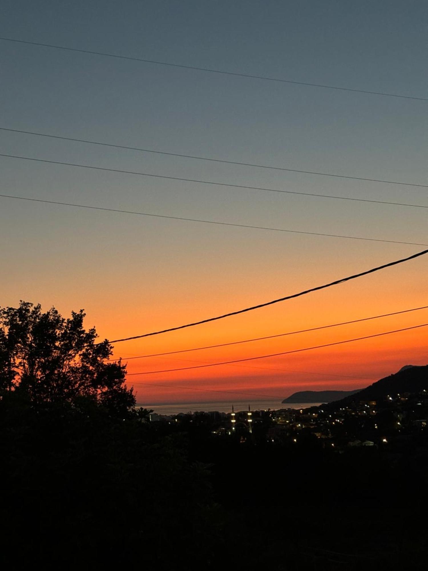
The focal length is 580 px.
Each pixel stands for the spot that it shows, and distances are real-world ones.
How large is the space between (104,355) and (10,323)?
5.68 m

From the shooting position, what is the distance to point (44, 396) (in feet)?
102

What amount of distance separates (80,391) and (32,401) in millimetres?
23233

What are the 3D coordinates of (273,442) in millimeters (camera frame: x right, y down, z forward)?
(3562, 9422, 34969)

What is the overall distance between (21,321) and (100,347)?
4770 millimetres

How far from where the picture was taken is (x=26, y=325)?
34.0 meters

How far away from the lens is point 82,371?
112ft

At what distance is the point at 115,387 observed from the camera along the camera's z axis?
3425cm

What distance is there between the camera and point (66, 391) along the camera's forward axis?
32688mm

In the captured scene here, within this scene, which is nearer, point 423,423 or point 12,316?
point 12,316

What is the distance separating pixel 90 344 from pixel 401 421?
178ft

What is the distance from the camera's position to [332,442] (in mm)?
57062

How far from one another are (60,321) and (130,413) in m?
25.3

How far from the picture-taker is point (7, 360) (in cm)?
3203

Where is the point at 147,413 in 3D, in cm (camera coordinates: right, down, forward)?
(-115, 222, 1012)

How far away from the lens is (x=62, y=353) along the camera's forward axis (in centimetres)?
3409

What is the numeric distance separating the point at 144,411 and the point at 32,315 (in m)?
26.0

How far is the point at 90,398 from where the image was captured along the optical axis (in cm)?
1027

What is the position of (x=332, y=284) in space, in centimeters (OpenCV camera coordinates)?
(292, -3, 1439)
